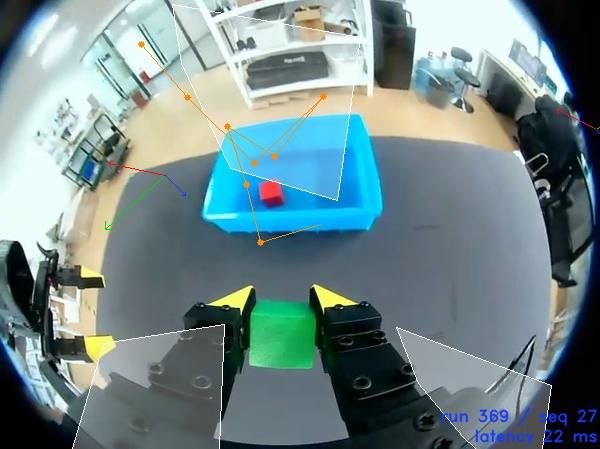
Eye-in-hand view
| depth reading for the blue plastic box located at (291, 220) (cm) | 24 |
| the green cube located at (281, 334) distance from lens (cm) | 9 |
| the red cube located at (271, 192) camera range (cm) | 29 |
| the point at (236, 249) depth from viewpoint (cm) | 30 |
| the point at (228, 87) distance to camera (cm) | 192 |
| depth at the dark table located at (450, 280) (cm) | 20 |
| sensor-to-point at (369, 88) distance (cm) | 132 |
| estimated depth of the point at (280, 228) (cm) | 27 |
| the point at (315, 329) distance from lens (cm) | 9 |
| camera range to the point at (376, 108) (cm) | 130 |
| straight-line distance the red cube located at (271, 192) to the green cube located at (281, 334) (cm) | 22 |
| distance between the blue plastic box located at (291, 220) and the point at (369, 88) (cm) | 169 |
